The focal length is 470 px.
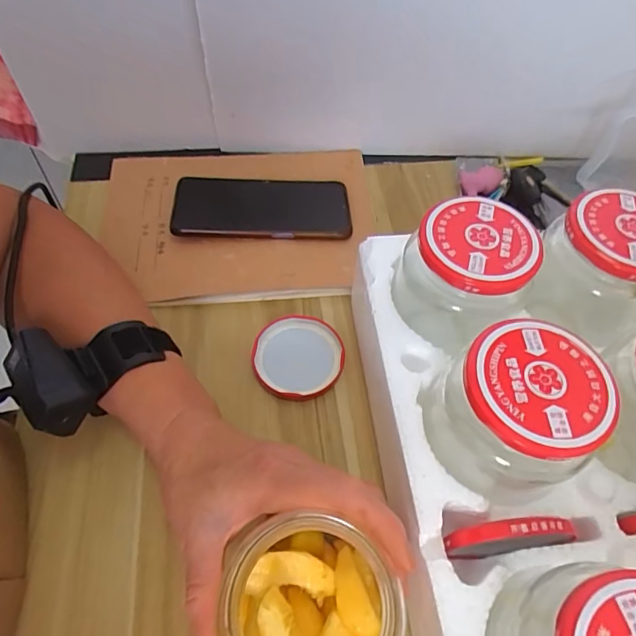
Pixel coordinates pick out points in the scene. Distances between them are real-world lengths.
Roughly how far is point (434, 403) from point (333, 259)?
0.188 meters

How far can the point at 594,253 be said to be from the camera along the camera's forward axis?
0.909 ft

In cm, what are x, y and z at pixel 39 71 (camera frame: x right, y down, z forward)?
(-26.3, -23.3, 44.4)

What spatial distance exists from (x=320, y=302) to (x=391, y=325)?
113mm

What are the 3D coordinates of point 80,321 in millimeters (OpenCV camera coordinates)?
(-171, 2, 339)

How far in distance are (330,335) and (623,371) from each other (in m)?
0.201

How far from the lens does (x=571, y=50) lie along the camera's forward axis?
1.537 feet

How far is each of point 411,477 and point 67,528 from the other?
8.85 inches

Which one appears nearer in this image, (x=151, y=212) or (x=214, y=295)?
(x=214, y=295)

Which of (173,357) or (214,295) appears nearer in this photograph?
(173,357)

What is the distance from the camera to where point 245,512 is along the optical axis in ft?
0.790

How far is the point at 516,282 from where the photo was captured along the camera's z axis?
0.858 feet

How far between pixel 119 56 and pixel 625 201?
0.427m

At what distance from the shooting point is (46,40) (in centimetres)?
41.5

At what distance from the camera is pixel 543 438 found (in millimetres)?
208

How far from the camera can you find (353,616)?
0.224 metres

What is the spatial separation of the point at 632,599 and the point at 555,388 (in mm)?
86

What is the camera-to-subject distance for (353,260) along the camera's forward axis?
0.419 m

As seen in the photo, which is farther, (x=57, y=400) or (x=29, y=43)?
(x=29, y=43)

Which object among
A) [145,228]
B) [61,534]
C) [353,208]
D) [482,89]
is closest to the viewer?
[61,534]

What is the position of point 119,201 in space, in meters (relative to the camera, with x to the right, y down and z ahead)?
(-0.196, -0.115, 0.464)

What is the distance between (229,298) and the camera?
40.0 cm

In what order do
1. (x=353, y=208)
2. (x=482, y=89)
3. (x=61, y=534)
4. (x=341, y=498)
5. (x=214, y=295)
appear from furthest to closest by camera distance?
(x=482, y=89), (x=353, y=208), (x=214, y=295), (x=61, y=534), (x=341, y=498)
